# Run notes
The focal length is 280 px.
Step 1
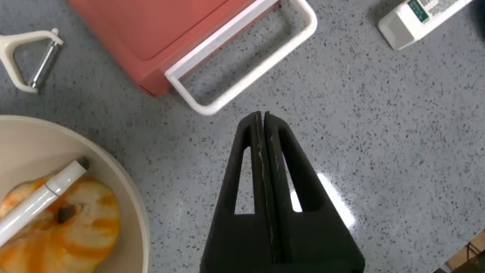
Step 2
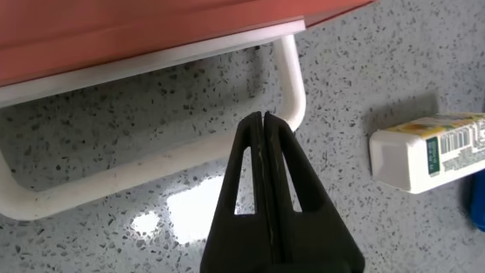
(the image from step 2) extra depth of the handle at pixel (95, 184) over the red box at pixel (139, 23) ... 1.3 in
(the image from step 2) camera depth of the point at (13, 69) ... 3.1 in
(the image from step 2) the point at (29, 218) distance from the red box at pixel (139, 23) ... 3.6 in
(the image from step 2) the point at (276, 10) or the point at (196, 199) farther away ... The point at (196, 199)
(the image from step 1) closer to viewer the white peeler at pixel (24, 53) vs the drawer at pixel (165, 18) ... The drawer
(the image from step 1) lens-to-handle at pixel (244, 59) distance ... 12.1 in
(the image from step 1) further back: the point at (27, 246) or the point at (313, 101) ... The point at (313, 101)
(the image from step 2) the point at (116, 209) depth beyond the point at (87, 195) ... 1.8 in
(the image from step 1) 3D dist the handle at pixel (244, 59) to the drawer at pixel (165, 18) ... 4.0 in
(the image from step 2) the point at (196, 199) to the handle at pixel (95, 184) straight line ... 2.9 in
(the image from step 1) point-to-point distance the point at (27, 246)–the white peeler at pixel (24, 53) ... 7.5 in
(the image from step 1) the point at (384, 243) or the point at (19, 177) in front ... The point at (19, 177)
